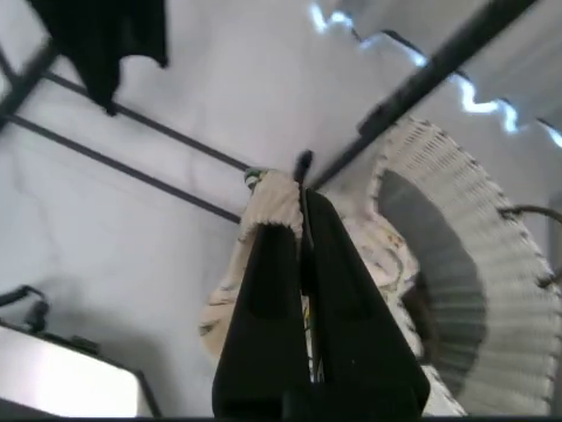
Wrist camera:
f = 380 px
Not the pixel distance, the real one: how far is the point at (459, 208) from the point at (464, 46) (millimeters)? 416 mm
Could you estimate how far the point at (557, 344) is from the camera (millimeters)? 617 mm
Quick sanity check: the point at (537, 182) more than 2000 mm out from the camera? no
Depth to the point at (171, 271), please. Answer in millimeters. 892 mm
